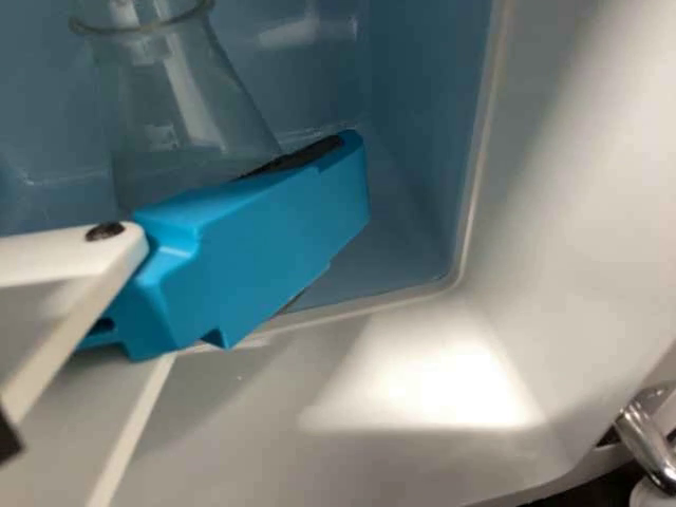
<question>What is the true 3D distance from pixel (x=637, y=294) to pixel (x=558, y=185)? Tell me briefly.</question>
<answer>Somewhere around 3.0 centimetres.</answer>
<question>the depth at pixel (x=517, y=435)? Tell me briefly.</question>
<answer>It's roughly 14.7 centimetres from the lens.</answer>
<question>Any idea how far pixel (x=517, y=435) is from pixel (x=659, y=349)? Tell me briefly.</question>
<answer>About 7.0 centimetres, straight-line.</answer>
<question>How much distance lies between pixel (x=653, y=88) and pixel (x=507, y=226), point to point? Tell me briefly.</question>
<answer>~5.5 centimetres</answer>
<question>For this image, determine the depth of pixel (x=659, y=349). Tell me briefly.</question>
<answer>I'd estimate 8.9 centimetres.</answer>
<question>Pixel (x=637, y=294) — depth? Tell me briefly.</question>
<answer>9.2 centimetres or so.</answer>
